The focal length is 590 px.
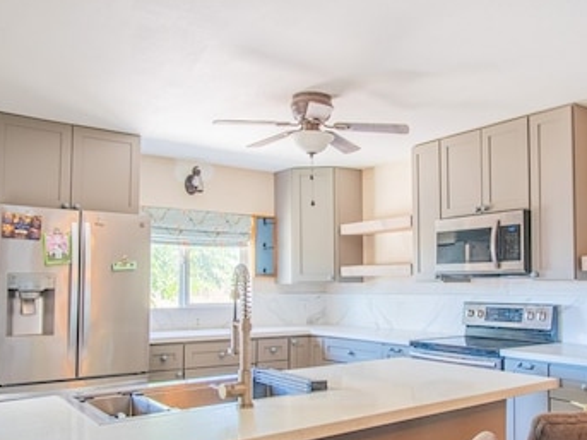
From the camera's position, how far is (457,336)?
425 centimetres

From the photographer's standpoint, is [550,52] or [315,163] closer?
[550,52]

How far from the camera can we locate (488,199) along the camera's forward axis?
3.83 meters

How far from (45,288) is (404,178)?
2.82m

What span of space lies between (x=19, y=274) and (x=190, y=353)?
4.11 ft

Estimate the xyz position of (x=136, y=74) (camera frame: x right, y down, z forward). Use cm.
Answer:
(-76, -70, 310)

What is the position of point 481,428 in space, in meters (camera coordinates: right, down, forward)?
(0.70, 0.78, 2.10)

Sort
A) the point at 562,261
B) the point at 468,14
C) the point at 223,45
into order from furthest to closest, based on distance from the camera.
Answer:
the point at 562,261 > the point at 223,45 > the point at 468,14

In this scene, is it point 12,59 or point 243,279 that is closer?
point 243,279

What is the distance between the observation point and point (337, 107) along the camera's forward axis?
350 cm

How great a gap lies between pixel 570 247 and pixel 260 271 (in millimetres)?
2817

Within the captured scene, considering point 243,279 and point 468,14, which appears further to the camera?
point 468,14

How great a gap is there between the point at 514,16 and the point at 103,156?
2.82 metres

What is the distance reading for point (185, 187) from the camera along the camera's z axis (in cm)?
512

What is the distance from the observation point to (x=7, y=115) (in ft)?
12.6

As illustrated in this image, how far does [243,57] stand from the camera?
283 cm

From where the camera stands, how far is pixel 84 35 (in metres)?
2.67

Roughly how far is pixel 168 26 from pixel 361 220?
3.08 metres

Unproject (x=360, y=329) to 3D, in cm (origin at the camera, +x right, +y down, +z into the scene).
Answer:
(57, 92, 491)

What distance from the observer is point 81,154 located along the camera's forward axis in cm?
408

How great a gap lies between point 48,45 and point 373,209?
3.09 m

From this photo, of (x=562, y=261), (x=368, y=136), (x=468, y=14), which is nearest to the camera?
(x=468, y=14)

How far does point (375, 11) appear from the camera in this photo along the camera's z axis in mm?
2323
